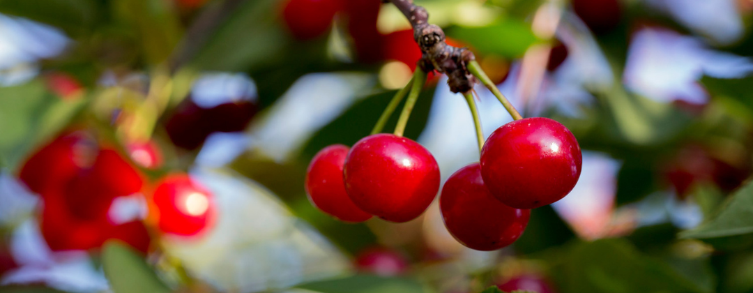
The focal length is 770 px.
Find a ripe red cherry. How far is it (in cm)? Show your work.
Position in the image: (530, 162)
Endpoints: (481, 172), (580, 152)
Size in pixels = √((580 - 481)² + (172 - 152)²) = 101 px
True size ≈ 1.9 cm
Depth = focal length · true size / size in pixels = 770 · 1.9 / 101 = 14.5 cm
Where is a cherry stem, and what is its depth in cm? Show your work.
Position in the image: (411, 100)
Endpoints: (397, 135), (422, 70)
Size in pixels = √((422 - 397)² + (135 - 70)²) = 70 px
True size ≈ 1.4 cm
Depth = focal length · true size / size in pixels = 770 · 1.4 / 70 = 15.4 cm
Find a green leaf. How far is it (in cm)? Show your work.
Position in the image: (497, 38)
Endpoints: (447, 35), (537, 39)
Size in pixels = √((537 - 447)² + (39 - 35)²) = 90 px
True size ≈ 2.9 cm
Depth = focal length · true size / size in pixels = 770 · 2.9 / 90 = 24.8 cm
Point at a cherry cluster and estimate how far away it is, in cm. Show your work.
Position in the image: (464, 194)
Endpoints: (306, 188), (579, 174)
Size in pixels = √((579 - 306)² + (188 - 174)²) = 273 px
True size ≈ 5.4 cm
Depth = focal length · true size / size in pixels = 770 · 5.4 / 273 = 15.2 cm
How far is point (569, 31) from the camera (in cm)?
33.2
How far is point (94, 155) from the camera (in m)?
0.261
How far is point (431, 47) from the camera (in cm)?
15.2
